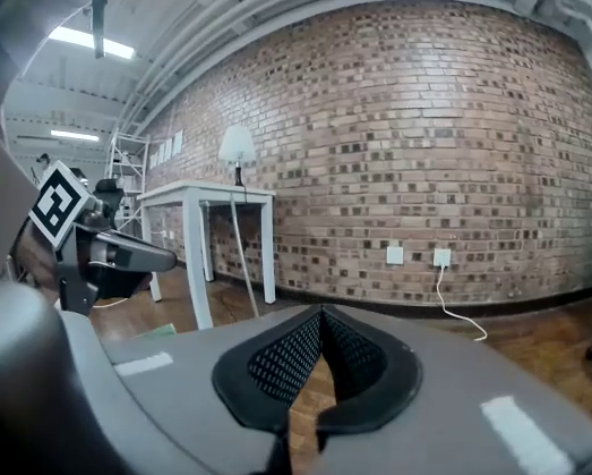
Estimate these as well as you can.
Q1. The point at [234, 115] closer than 2.3 m to the lens?
A1. Yep.

Q2. Identify the one closer to the camera: the point at [187, 166] or the point at [366, 85].
A2. The point at [366, 85].

Q3. Is the point at [341, 99] farther from the camera than the point at [472, 154], or is it the other way around?
A3. The point at [341, 99].

